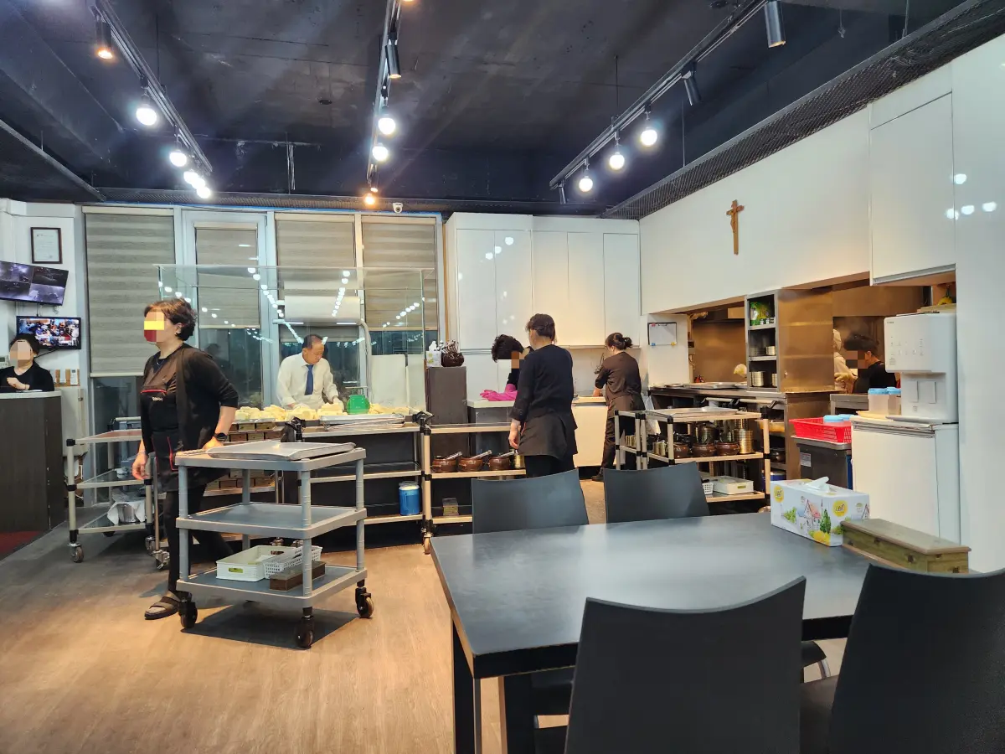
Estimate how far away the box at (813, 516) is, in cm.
180.2
